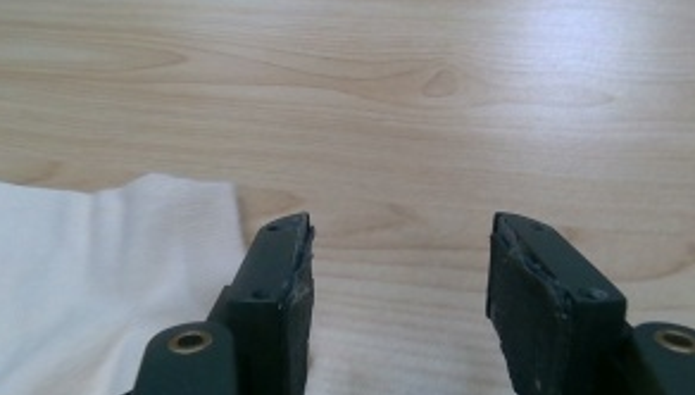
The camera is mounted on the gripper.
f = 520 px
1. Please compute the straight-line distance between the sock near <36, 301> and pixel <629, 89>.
0.203 meters
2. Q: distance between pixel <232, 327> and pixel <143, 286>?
0.094 meters
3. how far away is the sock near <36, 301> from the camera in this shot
0.155 meters
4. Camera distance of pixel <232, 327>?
0.071 meters
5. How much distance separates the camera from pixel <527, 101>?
0.180 meters
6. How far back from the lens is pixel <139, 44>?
0.227 meters
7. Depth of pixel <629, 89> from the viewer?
0.177 meters
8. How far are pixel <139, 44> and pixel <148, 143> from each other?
0.062 meters
